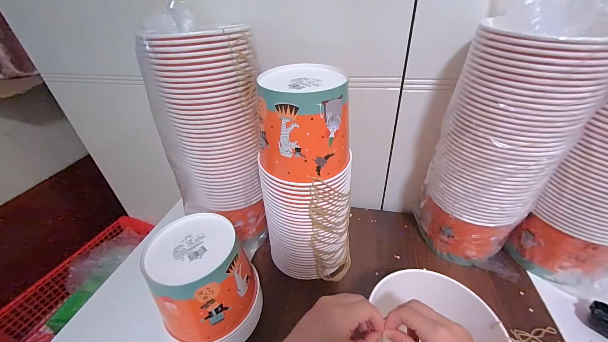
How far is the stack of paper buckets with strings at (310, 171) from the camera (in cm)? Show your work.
Edges: (302, 63), (308, 280)
Real size ≈ 39.4 cm
Size in pixels = √((308 − 302)² + (280 − 63)²) = 217 px
Focal length ≈ 260 px
Distance = focal length × real size ÷ size in pixels = 260 × 39.4 ÷ 217 = 47.2 cm
